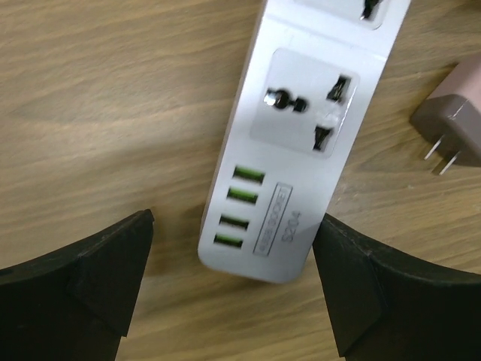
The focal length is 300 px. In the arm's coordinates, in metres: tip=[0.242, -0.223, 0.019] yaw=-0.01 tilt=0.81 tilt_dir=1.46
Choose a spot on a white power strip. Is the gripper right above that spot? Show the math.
White power strip: at (319, 53)
Where the gripper would land: (231, 216)
Error right in the picture: about 0.030 m
Error up in the picture: about 0.067 m
Picture right, in the arm's axes = (cos(yaw), sin(yaw)) = (cos(-0.01), sin(-0.01)) = (1.000, -0.010)
Picture up, in the arm's axes = (-sin(yaw), cos(yaw)) = (0.010, 1.000)
Move = error right * picture right + error up * picture up = 0.030 * (1.000, -0.010) + 0.067 * (0.010, 1.000) = (0.031, 0.067) m
Target = tip + move = (0.242, -0.223) + (0.031, 0.067) = (0.273, -0.156) m
Distance to move = sqrt(0.031^2 + 0.067^2) = 0.074 m
Lined up (within 0.02 m)? 0.074 >= 0.02, so no
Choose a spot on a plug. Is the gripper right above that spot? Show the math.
Plug: at (446, 119)
Where the gripper would land: (231, 216)
Error right in the picture: about 0.103 m
Error up in the picture: about 0.047 m
Picture right, in the arm's axes = (cos(yaw), sin(yaw)) = (cos(-0.01), sin(-0.01)) = (1.000, -0.010)
Picture up, in the arm's axes = (-sin(yaw), cos(yaw)) = (0.010, 1.000)
Move = error right * picture right + error up * picture up = 0.103 * (1.000, -0.010) + 0.047 * (0.010, 1.000) = (0.103, 0.046) m
Target = tip + move = (0.242, -0.223) + (0.103, 0.046) = (0.345, -0.177) m
Distance to move = sqrt(0.103^2 + 0.046^2) = 0.113 m
Lined up (within 0.02 m)? 0.113 >= 0.02, so no
